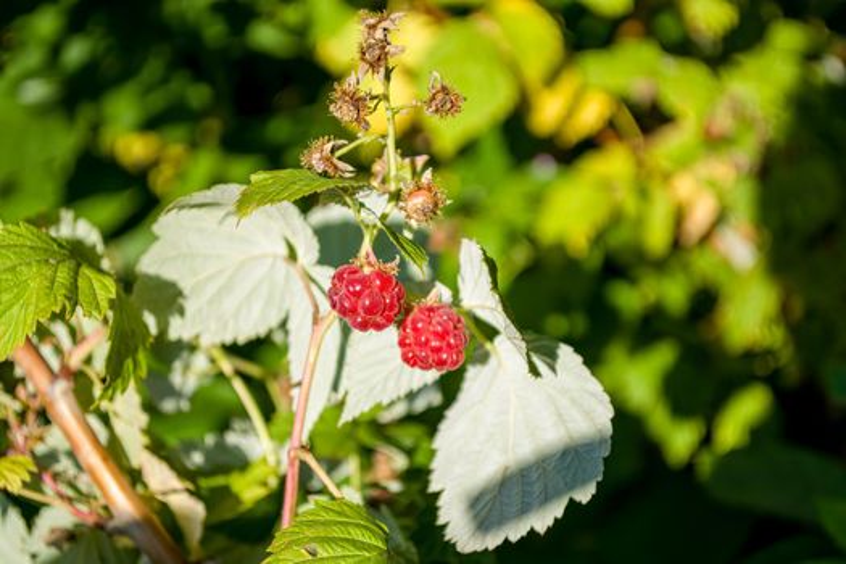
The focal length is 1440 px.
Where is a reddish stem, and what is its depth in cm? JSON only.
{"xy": [302, 418], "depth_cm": 33.3}
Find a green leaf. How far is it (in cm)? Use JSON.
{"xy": [519, 445], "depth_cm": 34.2}
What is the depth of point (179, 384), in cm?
42.3
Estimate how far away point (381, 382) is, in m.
0.352
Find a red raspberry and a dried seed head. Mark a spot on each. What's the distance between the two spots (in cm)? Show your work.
Red raspberry: pixel (366, 297), depth ≈ 31.3 cm
Dried seed head: pixel (377, 41), depth ≈ 32.1 cm
Difference in the image plane ≈ 5.7 cm
Depth difference = 32.1 - 31.3 = 0.8 cm
Straight-line distance = √(difference in the image plane² + depth difference²) = √(5.7² + 0.8²) = 5.8 cm
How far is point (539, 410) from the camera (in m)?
0.344
